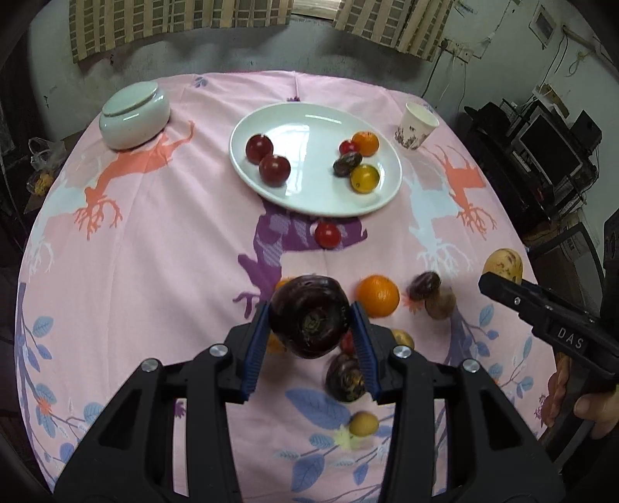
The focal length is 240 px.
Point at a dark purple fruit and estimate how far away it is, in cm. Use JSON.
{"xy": [310, 308], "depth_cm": 10.9}
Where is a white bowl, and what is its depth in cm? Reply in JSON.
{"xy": [136, 112], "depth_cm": 25.3}
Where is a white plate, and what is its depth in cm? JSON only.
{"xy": [308, 133], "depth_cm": 36.9}
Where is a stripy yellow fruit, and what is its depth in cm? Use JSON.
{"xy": [503, 262], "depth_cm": 14.0}
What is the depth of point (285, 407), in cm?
18.7
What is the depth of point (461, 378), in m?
0.06
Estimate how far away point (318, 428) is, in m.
0.18
